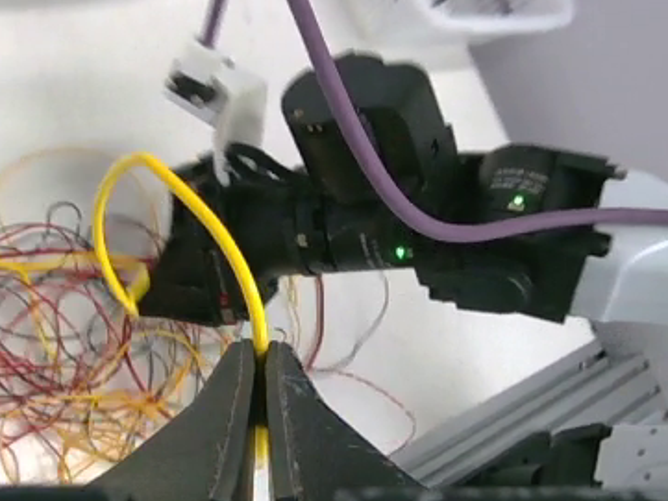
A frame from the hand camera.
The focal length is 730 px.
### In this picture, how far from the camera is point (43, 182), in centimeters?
51.6 cm.

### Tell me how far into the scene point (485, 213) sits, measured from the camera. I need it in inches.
13.9 in.

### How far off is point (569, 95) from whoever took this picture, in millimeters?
893 mm.

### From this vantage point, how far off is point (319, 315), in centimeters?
61.3 cm.

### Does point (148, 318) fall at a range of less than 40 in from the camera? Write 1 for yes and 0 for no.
1

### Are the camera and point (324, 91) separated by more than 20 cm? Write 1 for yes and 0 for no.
1

